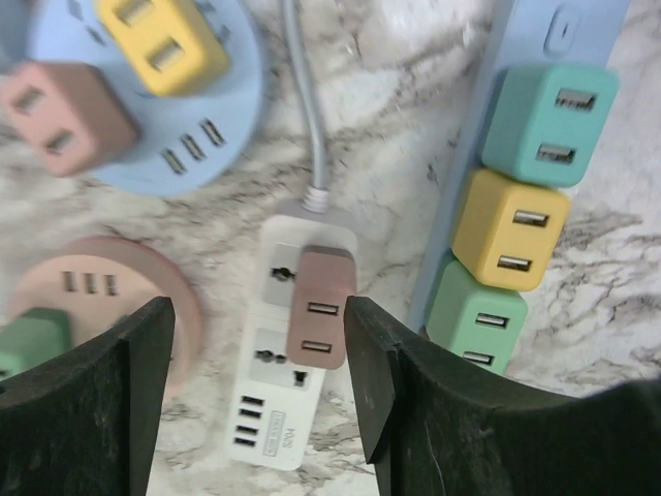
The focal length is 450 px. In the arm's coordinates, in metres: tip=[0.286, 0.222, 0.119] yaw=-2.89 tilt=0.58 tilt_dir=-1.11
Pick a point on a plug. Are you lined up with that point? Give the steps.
Plug: pixel (556, 98)
Spot straight below the gripper: (286, 242)
Gap right in the picture ≈ 0.095 m
Gap up in the picture ≈ 0.065 m
Picture right, in the arm's axes = (cos(yaw), sin(yaw)) = (cos(-2.89), sin(-2.89)) = (-0.969, -0.249)
Picture up, in the arm's axes = (-sin(yaw), cos(yaw)) = (0.249, -0.969)
Move = gap right × picture right + gap up × picture up = 0.095 × (-0.969, -0.249) + 0.065 × (0.249, -0.969) = (-0.076, -0.087) m
Goal = tip + move = (0.286, 0.222) + (-0.076, -0.087) = (0.210, 0.135) m
Distance to move = √((-0.076)² + (-0.087)²) = 0.116 m
Lined up (within 0.02 m)? 0.116 ≥ 0.02, so no
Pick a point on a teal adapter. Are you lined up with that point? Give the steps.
Teal adapter: pixel (32, 340)
Spot straight below the gripper: (286, 242)
Gap right in the picture ≈ -0.124 m
Gap up in the picture ≈ -0.046 m
Picture right, in the arm's axes = (cos(yaw), sin(yaw)) = (cos(-2.89), sin(-2.89)) = (-0.969, -0.249)
Picture up, in the arm's axes = (-sin(yaw), cos(yaw)) = (0.249, -0.969)
Move = gap right × picture right + gap up × picture up = -0.124 × (-0.969, -0.249) + (-0.046) × (0.249, -0.969) = (0.109, 0.075) m
Goal = tip + move = (0.286, 0.222) + (0.109, 0.075) = (0.395, 0.297) m
Distance to move = √(0.109² + 0.075²) = 0.132 m
Lined up (within 0.02 m)? 0.132 ≥ 0.02, so no
